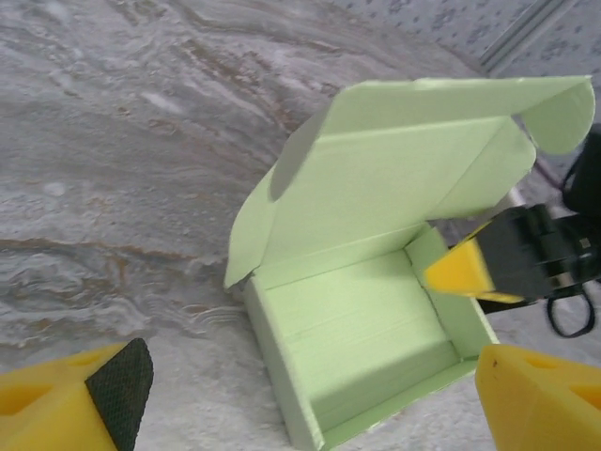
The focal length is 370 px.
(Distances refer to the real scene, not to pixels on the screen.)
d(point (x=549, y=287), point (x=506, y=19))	706 millimetres
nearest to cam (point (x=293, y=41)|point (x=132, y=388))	point (x=132, y=388)
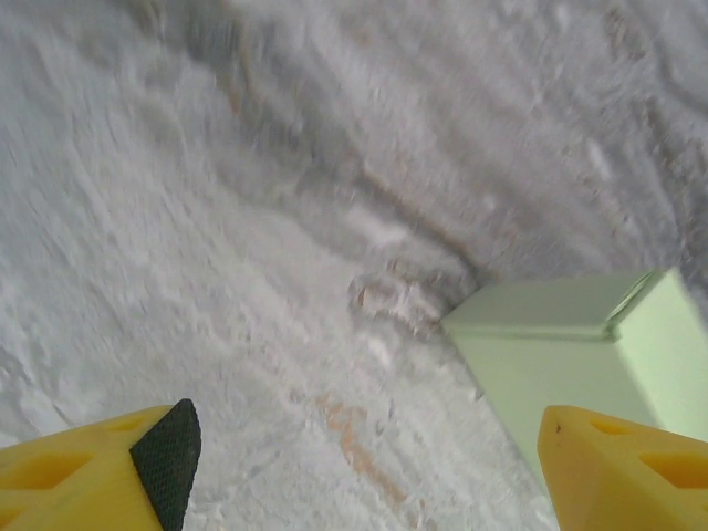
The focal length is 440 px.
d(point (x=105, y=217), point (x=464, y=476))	220 millimetres
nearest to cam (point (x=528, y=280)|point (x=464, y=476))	point (x=464, y=476)
